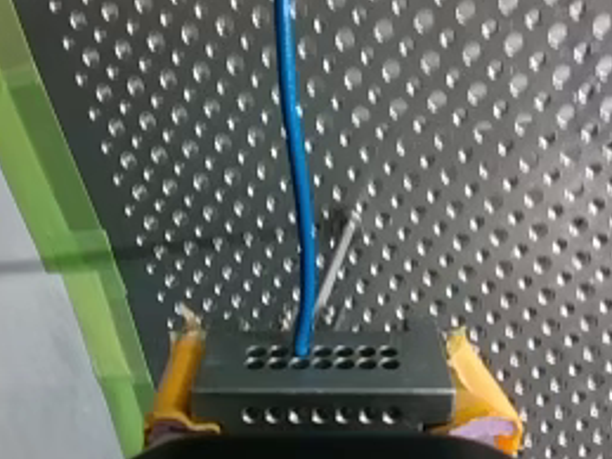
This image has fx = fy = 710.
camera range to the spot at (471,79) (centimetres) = 36
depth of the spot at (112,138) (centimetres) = 41
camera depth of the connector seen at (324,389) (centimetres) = 11
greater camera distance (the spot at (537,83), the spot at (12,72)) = spot at (12,72)
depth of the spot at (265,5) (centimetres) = 37
